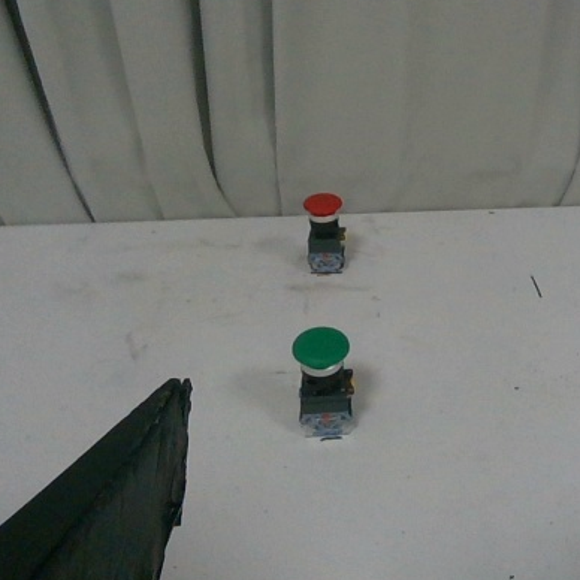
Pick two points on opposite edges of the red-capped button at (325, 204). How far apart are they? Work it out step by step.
Real size ≈ 3.6 cm
Endpoints: (304, 204), (341, 204)
Size in the image = 341 - 304 = 37 px
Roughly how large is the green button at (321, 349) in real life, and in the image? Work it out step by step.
Real size ≈ 3.7 cm
Endpoints: (292, 349), (349, 349)
Size in the image = 349 - 292 = 57 px
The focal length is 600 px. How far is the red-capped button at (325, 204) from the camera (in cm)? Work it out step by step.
Depth = focal length · real size / size in the image = 600 · 3.6 / 37 = 58.4 cm
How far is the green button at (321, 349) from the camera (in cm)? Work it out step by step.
Depth = focal length · real size / size in the image = 600 · 3.7 / 57 = 38.9 cm
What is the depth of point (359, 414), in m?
0.441
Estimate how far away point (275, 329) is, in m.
0.530
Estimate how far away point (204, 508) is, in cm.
37.6
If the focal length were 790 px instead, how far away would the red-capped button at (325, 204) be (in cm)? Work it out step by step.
Depth = focal length · real size / size in the image = 790 · 3.6 / 37 = 76.9 cm
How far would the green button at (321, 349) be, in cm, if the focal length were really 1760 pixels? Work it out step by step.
Depth = focal length · real size / size in the image = 1760 · 3.7 / 57 = 114.2 cm
